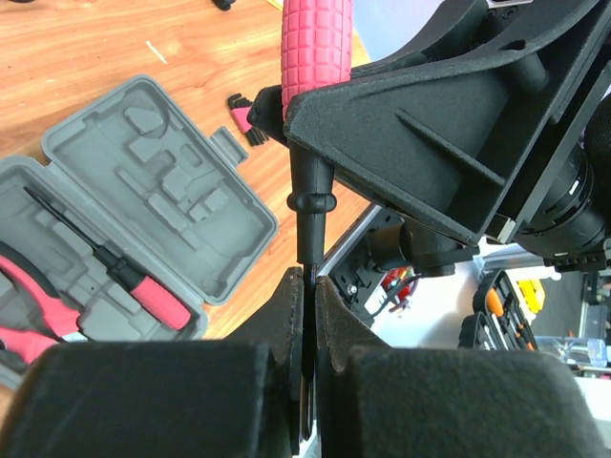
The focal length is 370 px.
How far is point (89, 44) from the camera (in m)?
0.334
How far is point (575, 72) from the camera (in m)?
0.127
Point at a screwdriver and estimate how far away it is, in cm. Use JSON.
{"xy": [149, 293], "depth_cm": 30.8}
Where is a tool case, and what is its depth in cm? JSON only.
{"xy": [156, 190], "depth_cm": 34.3}
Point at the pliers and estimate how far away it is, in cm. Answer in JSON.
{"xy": [29, 343], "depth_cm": 24.9}
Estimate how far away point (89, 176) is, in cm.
31.0
